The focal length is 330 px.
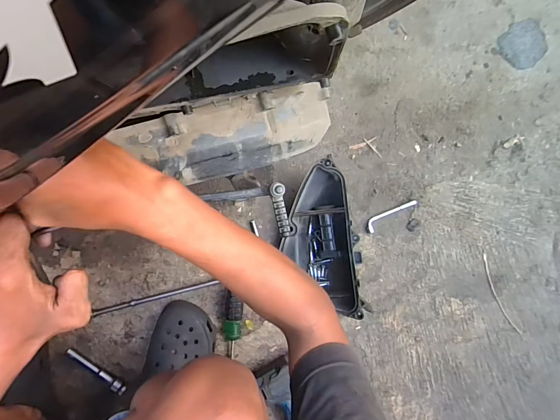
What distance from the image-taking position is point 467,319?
2.349 feet

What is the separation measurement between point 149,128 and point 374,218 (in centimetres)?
49.0

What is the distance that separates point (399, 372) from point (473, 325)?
19.2 cm

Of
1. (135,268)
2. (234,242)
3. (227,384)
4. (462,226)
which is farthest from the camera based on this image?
(462,226)

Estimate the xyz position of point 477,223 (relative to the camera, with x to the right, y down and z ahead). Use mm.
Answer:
(437, 29, 733)

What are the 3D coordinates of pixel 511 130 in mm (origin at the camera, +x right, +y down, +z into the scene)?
(535, -183, 764)

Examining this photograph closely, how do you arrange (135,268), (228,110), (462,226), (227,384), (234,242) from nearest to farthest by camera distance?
(227,384), (234,242), (228,110), (135,268), (462,226)

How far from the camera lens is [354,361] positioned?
13.31 inches

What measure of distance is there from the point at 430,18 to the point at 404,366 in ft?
2.490

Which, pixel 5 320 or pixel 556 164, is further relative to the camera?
pixel 556 164

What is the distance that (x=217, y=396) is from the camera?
24.1 cm

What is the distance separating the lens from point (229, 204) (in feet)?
2.159

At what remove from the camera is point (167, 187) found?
27.7cm

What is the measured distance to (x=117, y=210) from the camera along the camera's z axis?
24.8 cm

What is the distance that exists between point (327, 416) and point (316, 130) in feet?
1.020

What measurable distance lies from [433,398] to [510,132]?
2.032 feet

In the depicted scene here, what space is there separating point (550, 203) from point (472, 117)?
0.899 ft

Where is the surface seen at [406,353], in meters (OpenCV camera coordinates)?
(0.268, 0.304, 0.700)

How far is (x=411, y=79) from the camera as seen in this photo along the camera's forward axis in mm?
723

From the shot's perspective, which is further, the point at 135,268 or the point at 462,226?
the point at 462,226

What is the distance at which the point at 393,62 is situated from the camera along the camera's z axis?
0.715 meters

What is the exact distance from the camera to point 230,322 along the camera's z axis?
2.078ft

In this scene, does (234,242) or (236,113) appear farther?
(236,113)
